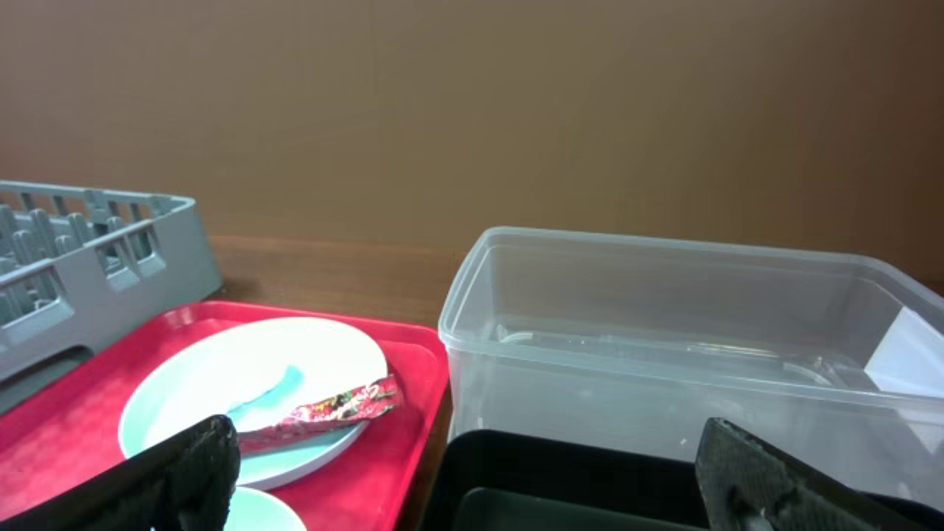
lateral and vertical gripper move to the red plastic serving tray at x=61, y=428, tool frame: left by 30 cm / down by 18 cm
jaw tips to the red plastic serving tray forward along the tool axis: 19 cm
